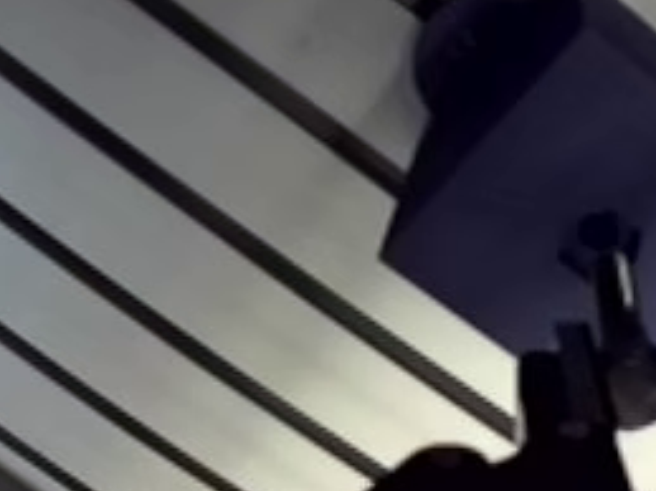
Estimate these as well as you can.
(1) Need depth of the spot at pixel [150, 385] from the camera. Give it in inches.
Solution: 14.2 in
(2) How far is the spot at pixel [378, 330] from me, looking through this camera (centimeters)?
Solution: 33.1 cm
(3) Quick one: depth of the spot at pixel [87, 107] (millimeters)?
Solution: 310 mm
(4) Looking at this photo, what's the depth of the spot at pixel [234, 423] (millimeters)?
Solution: 360 mm
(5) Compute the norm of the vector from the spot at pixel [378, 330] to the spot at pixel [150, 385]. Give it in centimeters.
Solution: 9.2 cm
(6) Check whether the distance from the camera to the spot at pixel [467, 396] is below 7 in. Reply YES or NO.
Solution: NO
